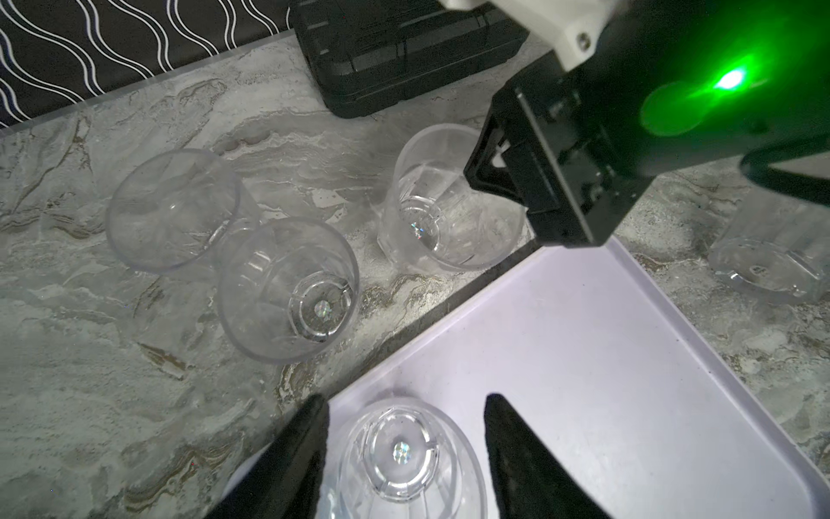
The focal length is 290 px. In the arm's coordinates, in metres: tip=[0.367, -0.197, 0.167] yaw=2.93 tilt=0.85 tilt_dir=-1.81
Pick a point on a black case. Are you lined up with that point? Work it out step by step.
Black case: pixel (384, 51)
Spot straight below the gripper: (404, 386)
Gap right in the image ~ -0.019 m
Gap up in the image ~ 0.267 m
Image right, in the arm's axes = (cos(yaw), sin(yaw)) = (cos(2.93), sin(2.93)) = (-0.978, 0.210)
Image up, in the arm's axes = (-sin(yaw), cos(yaw)) = (-0.210, -0.978)
Move = gap right * image right + gap up * image up = -0.019 * (-0.978, 0.210) + 0.267 * (-0.210, -0.978) = (-0.037, -0.265) m
New position = tip + move = (0.367, -0.197) + (-0.037, -0.265) = (0.330, -0.462) m
Distance to move = sqrt((-0.037)**2 + (-0.265)**2) = 0.268 m
Lined up (within 0.02 m)? 0.268 >= 0.02, so no
